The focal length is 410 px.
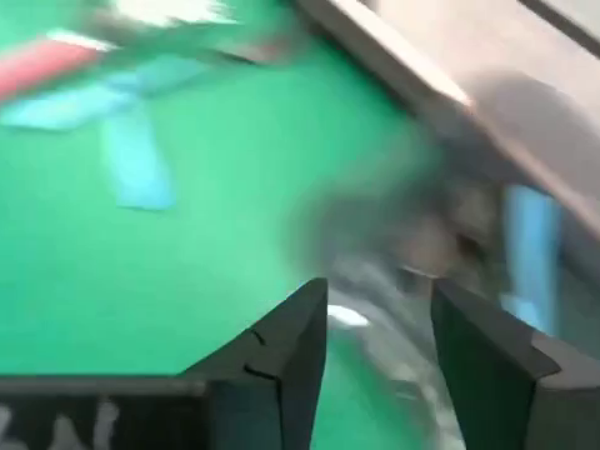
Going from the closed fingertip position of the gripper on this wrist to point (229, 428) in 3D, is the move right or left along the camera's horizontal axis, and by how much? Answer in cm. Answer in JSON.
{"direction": "left", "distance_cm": 2.8}

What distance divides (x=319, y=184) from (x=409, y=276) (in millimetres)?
78

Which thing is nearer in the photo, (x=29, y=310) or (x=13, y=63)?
(x=29, y=310)

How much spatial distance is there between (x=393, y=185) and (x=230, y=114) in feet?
0.38

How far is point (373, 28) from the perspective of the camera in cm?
27.5

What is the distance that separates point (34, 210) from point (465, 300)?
25.3cm

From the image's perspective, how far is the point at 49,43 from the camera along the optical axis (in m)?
0.28

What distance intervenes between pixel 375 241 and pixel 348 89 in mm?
112

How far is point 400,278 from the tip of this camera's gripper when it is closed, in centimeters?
12.3

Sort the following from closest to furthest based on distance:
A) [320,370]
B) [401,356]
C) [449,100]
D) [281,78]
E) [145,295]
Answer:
[320,370], [401,356], [145,295], [449,100], [281,78]

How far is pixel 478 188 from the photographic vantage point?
0.762 feet

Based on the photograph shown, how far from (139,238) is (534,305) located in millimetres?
218

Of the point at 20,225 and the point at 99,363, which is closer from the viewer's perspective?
the point at 99,363

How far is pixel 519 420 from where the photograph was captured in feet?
0.20

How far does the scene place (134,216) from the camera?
24.7cm

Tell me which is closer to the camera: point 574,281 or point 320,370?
point 320,370

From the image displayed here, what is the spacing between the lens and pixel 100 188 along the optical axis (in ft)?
0.83

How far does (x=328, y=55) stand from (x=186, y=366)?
22.1 centimetres

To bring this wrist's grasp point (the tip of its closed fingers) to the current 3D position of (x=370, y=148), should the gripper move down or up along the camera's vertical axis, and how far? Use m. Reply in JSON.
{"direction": "up", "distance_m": 0.069}

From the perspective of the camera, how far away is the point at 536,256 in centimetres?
20.1

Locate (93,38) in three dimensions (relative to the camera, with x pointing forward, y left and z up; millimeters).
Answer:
(289, 140, 127)

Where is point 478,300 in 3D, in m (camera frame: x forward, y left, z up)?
(0.086, -0.039, -0.017)

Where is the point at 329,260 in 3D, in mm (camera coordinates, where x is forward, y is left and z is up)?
(234, -18, -21)

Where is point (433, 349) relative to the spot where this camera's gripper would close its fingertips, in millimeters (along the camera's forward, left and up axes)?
(103, -50, -47)

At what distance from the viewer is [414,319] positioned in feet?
0.71

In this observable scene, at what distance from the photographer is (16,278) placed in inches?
9.28

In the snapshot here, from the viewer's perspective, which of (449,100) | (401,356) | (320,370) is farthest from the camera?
(449,100)
